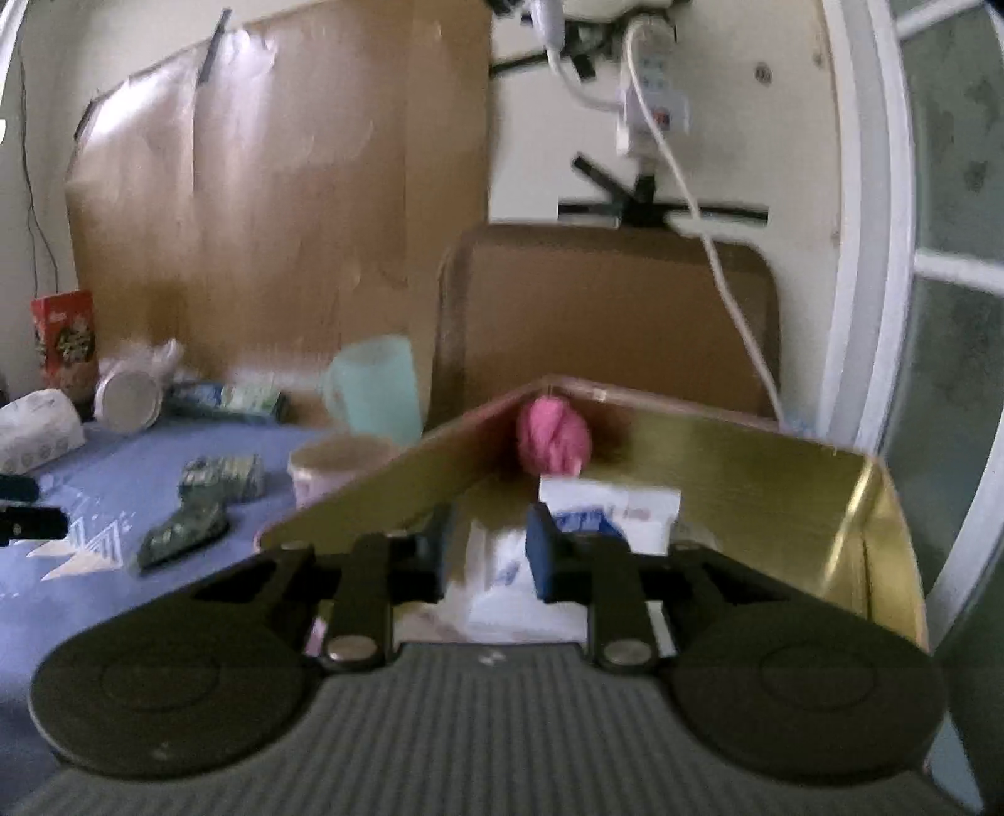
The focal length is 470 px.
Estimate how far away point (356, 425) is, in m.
0.475
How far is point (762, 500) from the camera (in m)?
0.329
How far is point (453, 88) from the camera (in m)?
0.420
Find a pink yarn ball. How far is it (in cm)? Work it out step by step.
Location: (552, 434)
Endpoints: (517, 435), (590, 435)
Size in the image = 590 - 517 = 73 px
Physical size: about 5.9 cm
Distance = focal length * physical size / size in the image = 470 * 5.9 / 73 = 38.0 cm
